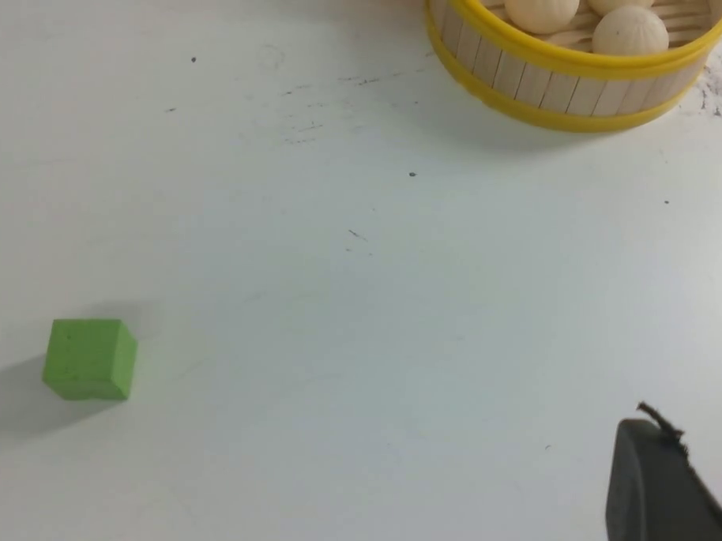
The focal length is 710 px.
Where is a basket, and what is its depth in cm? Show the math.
Position in the image: (564, 88)
Opposite edges: (445, 65), (703, 65)
Size in pixels = 703 − 445 = 258 px
True size ≈ 18.1 cm
Distance = focal length × true size / size in pixels = 710 × 18.1 / 258 = 49.8 cm
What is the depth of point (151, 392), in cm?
40.4
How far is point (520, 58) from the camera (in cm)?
47.2
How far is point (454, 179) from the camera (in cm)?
48.8
